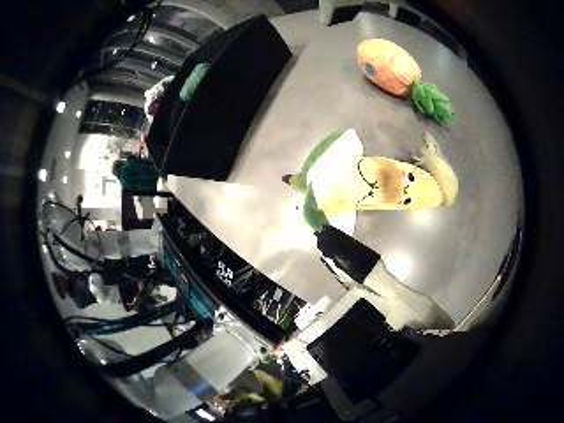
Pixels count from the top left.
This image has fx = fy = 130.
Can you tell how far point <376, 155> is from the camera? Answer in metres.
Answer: about 0.155 m
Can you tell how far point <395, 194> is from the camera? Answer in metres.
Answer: about 0.105 m
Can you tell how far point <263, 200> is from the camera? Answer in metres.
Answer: about 0.240 m
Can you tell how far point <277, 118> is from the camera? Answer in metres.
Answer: about 0.224 m
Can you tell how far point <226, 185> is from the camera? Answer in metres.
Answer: about 0.286 m
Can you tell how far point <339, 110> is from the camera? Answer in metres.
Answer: about 0.173 m
